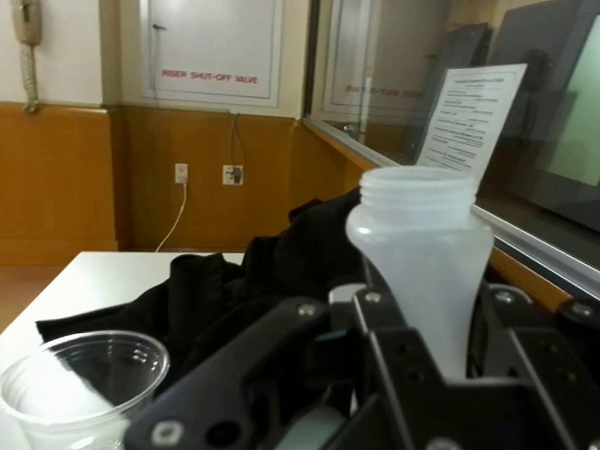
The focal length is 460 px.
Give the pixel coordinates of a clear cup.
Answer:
[84, 387]

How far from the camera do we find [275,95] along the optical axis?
2980mm

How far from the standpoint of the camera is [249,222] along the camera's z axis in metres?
3.243

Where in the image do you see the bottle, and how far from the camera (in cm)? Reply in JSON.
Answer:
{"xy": [430, 269], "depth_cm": 14.9}

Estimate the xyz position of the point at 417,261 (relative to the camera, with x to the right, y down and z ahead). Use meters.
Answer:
(0.039, 0.012, 0.150)

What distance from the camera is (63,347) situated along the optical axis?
329 millimetres

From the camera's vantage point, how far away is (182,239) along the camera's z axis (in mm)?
3203

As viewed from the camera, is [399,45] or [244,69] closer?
[399,45]

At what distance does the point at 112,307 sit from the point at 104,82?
237.5 cm

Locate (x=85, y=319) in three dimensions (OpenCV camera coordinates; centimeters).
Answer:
(-22.5, 10.0, 49.9)

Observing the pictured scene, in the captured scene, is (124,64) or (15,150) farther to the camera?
(124,64)

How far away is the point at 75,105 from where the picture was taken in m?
2.536

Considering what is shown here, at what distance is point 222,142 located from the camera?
3027 millimetres

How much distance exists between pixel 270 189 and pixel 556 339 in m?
3.107

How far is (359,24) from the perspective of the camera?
9.127ft

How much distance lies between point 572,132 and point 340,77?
247.7 cm

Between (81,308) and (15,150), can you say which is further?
(15,150)

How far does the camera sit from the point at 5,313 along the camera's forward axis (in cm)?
214.9

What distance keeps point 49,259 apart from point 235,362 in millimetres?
2930
